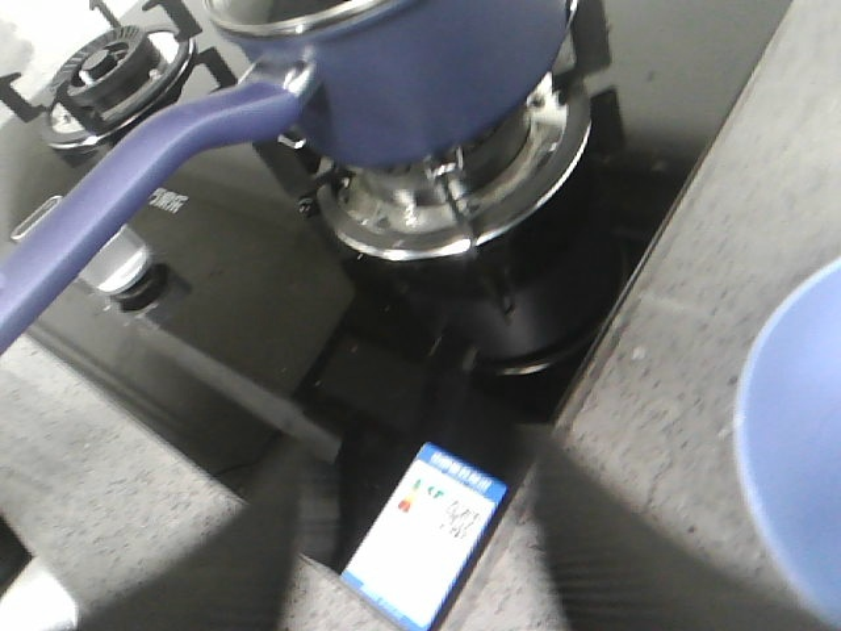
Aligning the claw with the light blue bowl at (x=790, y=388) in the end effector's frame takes 0.12 meters to the right and 0.03 meters down.
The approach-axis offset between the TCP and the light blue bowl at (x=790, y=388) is 0.09 meters.
